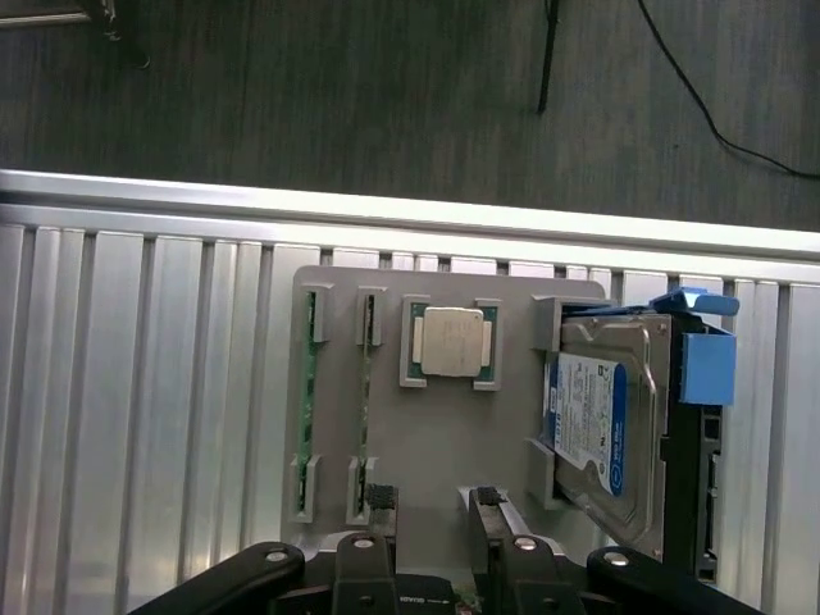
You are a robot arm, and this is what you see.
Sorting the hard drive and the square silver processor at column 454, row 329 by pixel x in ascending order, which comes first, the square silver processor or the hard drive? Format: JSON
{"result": "the square silver processor"}
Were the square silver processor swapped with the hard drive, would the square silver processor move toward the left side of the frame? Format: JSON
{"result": "no"}
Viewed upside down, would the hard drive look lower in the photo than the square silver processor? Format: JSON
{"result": "no"}
